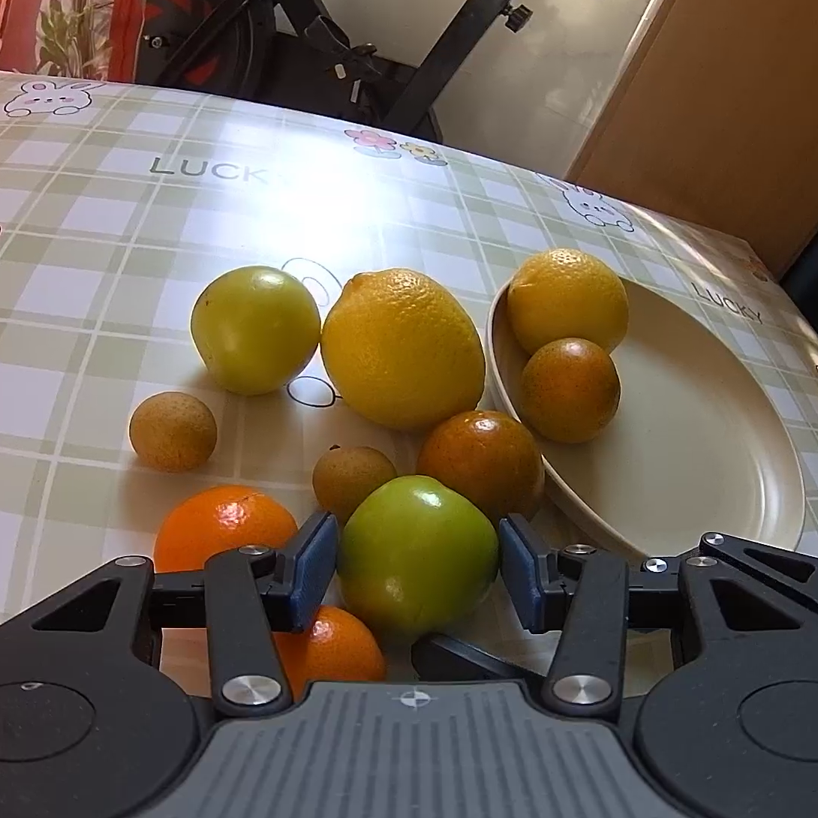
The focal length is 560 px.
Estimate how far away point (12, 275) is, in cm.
20.1
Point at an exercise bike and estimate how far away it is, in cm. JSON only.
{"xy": [212, 35], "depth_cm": 91.0}
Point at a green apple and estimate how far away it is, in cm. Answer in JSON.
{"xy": [417, 560], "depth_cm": 13.1}
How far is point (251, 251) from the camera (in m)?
0.263
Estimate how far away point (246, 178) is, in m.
0.307
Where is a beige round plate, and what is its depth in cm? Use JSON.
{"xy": [696, 452], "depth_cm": 26.9}
